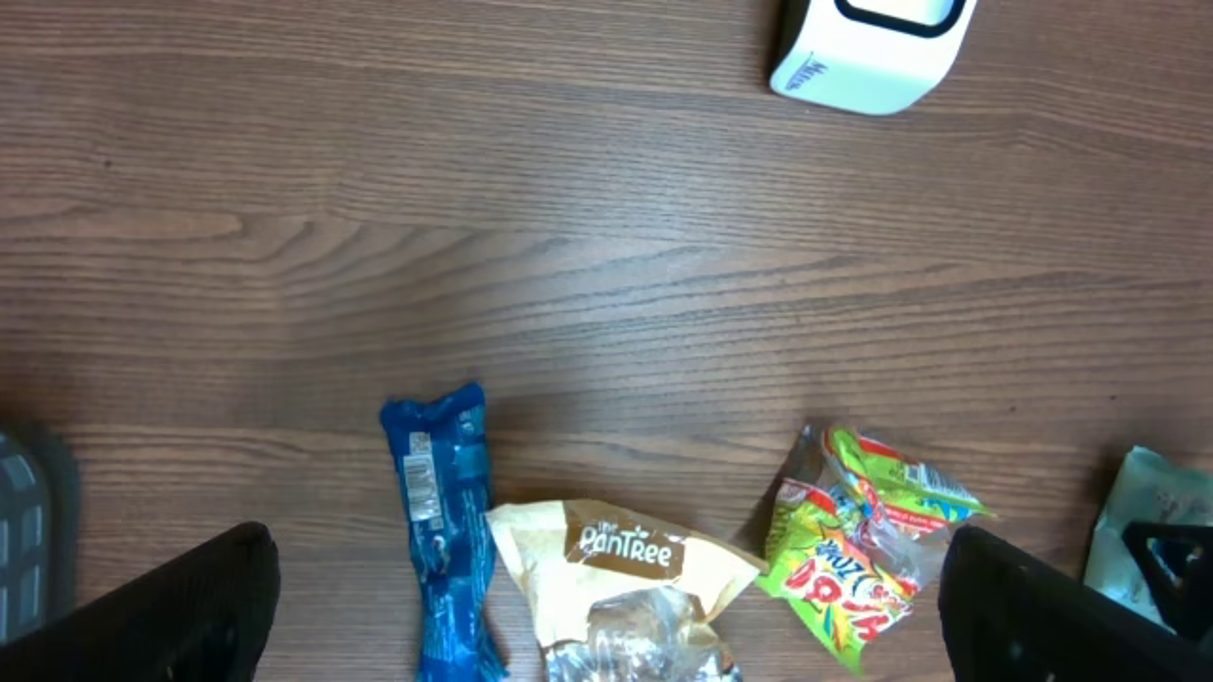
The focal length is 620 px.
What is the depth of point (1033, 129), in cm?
40.8
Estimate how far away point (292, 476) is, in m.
0.36
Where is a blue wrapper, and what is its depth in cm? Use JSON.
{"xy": [436, 429], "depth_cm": 34.9}
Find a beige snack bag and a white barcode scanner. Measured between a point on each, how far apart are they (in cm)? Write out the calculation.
Beige snack bag: at (626, 578), depth ≈ 34.5 cm
White barcode scanner: at (869, 50), depth ≈ 32.8 cm
Offset in the image plane ≈ 31.8 cm
Depth offset = 34.5 - 32.8 = 1.7 cm
Total distance = √(offset in the image plane² + depth offset²) = √(31.8² + 1.7²) = 31.8 cm
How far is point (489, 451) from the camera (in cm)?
37.6
